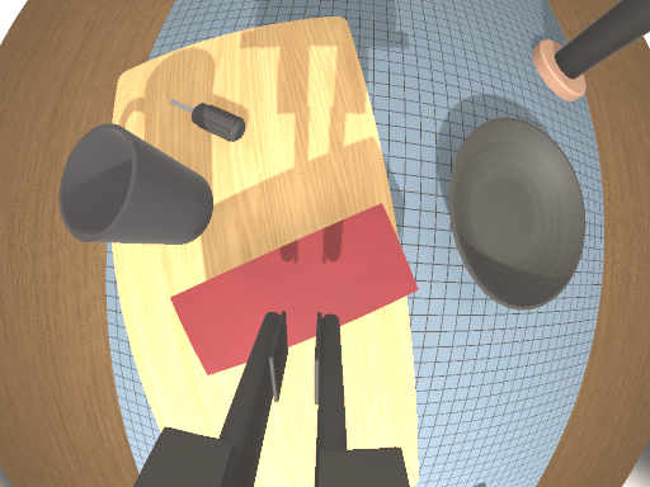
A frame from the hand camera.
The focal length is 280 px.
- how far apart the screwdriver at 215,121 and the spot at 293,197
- 0.094 m.
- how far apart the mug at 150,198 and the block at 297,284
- 0.098 m.
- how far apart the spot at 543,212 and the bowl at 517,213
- 0.037 m.
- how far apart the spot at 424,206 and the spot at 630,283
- 2.275 m.
